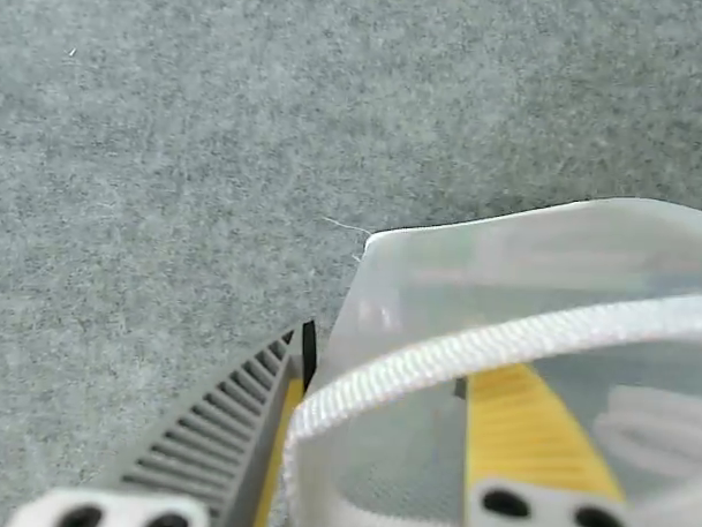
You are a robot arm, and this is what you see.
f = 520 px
Operator: Checking: how far is the surface at (x=152, y=382) from the surface at (x=412, y=91)? Roughly is fine.
Robot: Looks like 21 centimeters.
Operator: Estimate the camera's range to the surface at (x=99, y=272). Roughly is fine.
Robot: Somewhere near 27 centimeters.
Operator: Depth estimate for the surface at (x=412, y=91), please. Roughly is fine.
Robot: The depth is 28 centimeters.
Operator: I want to know how far the surface at (x=170, y=4) is from the camera. Roughly is fine.
Robot: It's roughly 27 centimeters from the lens.
Operator: What's the depth of the surface at (x=77, y=210) in this frame? Roughly is fine.
Robot: It's 27 centimeters away.
Operator: 38 centimeters: is the surface at (x=152, y=382) farther than that from the camera?
Robot: No.
Operator: How far does the camera sit from the surface at (x=248, y=188)? Roughly is fine.
Robot: The depth is 28 centimeters.
Operator: Say the depth of the surface at (x=6, y=422). Roughly is fine.
Robot: I'd estimate 27 centimeters.
